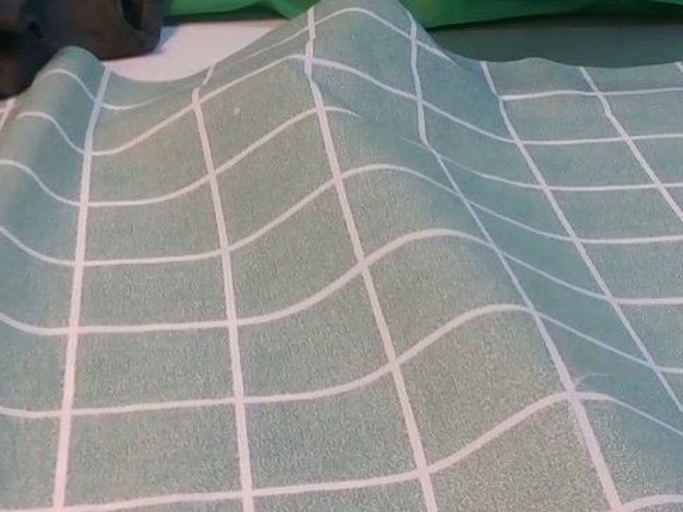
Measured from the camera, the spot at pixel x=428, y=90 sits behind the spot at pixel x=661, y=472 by 20.1 centimeters.
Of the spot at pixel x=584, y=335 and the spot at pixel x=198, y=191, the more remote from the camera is the spot at pixel x=198, y=191.
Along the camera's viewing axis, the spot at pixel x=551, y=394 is 33.6 centimeters out.
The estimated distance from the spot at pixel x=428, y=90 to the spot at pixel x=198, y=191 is 10.6 centimeters.
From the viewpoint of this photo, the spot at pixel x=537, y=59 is 58.1 centimeters away.
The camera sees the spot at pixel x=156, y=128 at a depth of 51.4 centimeters.
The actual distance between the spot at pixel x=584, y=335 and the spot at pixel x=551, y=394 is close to 4.8 centimeters.
